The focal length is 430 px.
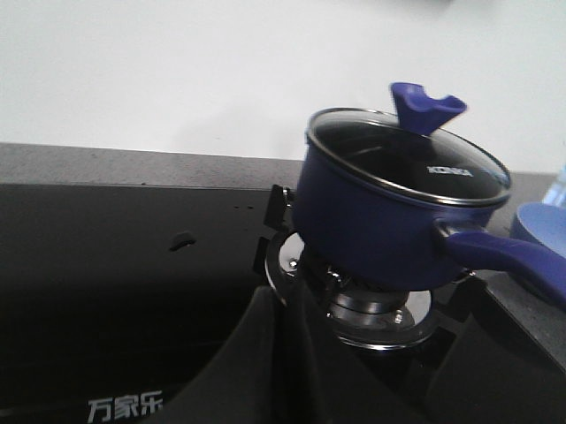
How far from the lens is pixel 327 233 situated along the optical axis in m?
0.337

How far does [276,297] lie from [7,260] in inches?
8.87

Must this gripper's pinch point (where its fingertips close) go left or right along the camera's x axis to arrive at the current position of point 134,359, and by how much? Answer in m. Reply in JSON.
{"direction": "left", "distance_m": 0.104}

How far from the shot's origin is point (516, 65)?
687mm

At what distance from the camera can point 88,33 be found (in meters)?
0.475

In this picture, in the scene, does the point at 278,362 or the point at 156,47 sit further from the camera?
the point at 156,47

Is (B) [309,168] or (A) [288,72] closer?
(B) [309,168]

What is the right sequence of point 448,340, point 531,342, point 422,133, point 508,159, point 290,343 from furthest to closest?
point 508,159
point 531,342
point 448,340
point 422,133
point 290,343

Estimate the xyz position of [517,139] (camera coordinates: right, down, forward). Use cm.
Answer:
(41.5, -9.8, 77.9)

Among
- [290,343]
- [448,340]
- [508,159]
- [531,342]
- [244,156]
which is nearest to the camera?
[290,343]

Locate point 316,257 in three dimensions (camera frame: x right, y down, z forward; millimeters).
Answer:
(30, 58, 401)

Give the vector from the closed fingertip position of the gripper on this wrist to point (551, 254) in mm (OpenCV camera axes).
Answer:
(139, -2, 112)

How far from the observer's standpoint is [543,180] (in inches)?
31.74

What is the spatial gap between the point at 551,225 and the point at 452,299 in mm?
183

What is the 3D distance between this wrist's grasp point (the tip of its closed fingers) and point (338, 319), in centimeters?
27.1

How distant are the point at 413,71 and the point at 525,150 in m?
0.318

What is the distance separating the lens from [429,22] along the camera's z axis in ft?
1.973

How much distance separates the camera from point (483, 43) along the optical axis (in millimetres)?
646

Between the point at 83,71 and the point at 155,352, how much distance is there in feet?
1.101

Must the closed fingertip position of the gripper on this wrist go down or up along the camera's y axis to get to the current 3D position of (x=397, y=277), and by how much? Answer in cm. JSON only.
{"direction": "down", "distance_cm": 2.9}

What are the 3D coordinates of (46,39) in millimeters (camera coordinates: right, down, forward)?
(-251, -164, 466)

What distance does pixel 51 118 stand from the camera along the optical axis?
0.511 metres

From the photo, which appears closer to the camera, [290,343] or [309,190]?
[290,343]

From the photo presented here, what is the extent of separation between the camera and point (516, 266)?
234mm

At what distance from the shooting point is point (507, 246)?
0.245 metres

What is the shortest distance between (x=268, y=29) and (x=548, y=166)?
2.079 ft

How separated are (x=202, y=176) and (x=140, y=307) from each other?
0.230 m
